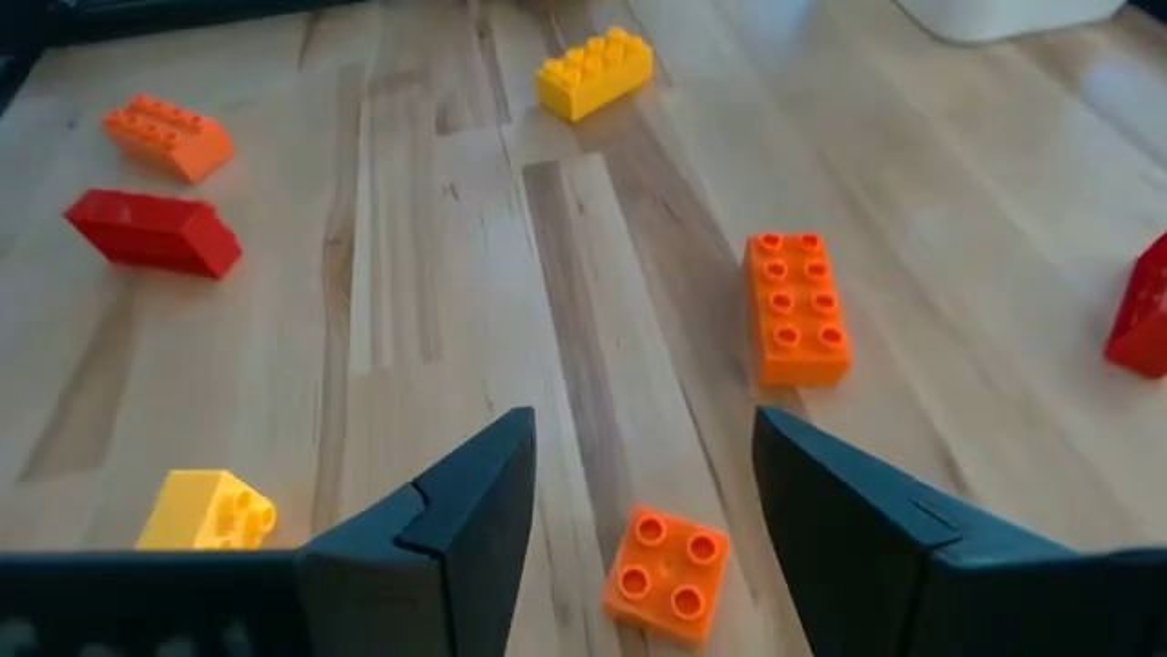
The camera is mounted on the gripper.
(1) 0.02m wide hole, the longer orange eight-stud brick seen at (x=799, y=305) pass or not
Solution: No
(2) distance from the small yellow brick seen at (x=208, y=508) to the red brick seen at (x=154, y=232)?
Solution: 0.145m
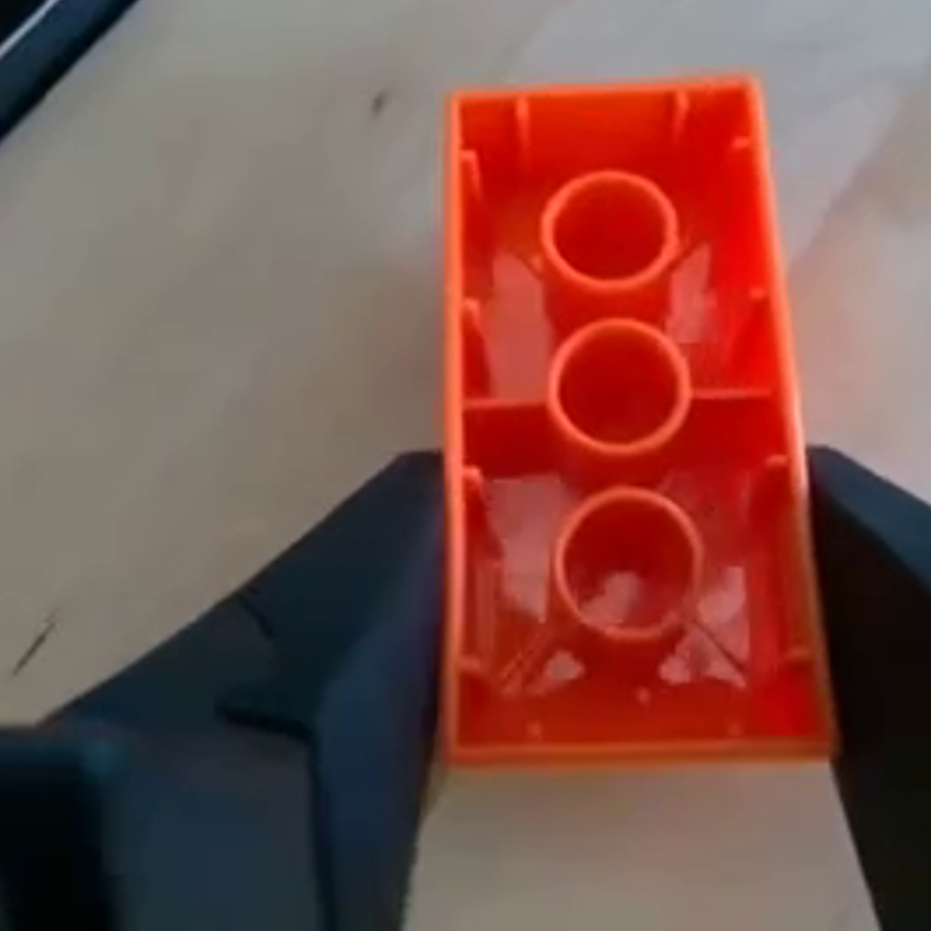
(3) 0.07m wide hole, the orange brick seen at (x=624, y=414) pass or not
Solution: Yes
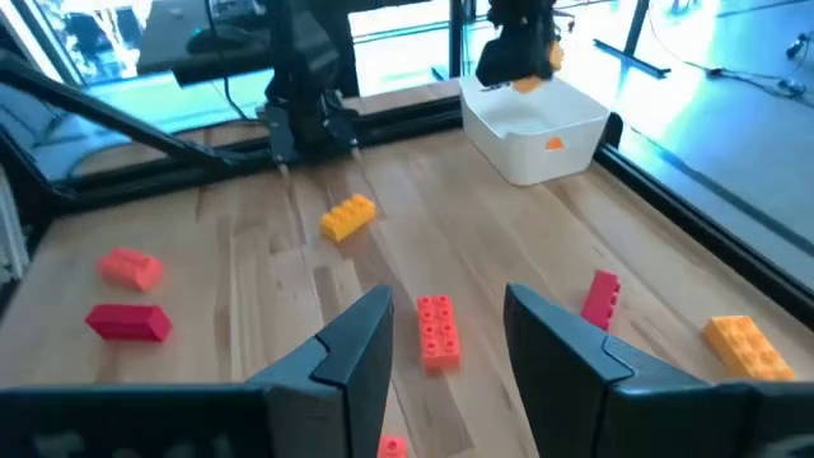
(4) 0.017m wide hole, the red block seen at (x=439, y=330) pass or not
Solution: No
